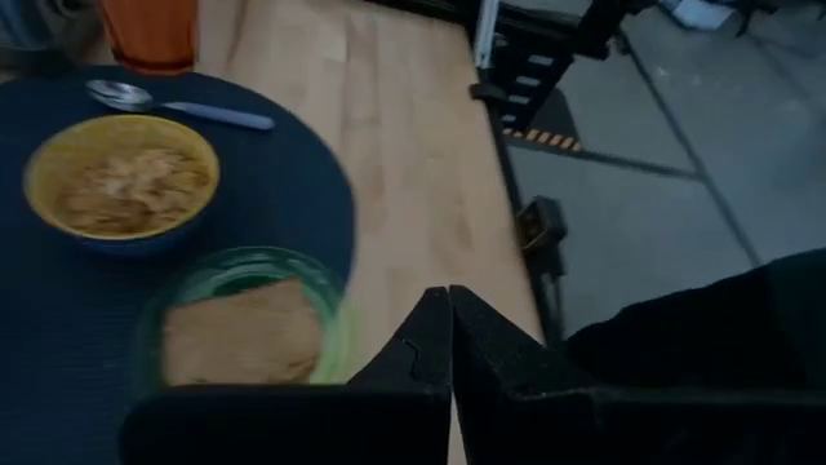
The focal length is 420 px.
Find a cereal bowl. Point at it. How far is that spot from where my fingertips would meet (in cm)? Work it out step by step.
Where the fingertips would meet: at (454, 309), depth ~ 11.0 cm
Cereal bowl: at (79, 147), depth ~ 32.4 cm
Forward = object depth - fingertip depth = 32.4 - 11.0 = 21.4 cm
Right of the fingertips ~ -27.4 cm
Down from the fingertips ~ -8.8 cm
Straight-line distance = sqrt(forward**2 + right**2 + down**2) = sqrt(21.4**2 + (-27.4)**2 + (-8.8)**2) = 35.9 cm
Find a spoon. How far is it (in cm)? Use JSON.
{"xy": [116, 94], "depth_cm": 40.2}
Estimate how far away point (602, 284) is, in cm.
166.0
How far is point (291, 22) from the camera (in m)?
0.572
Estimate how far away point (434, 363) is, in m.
0.066
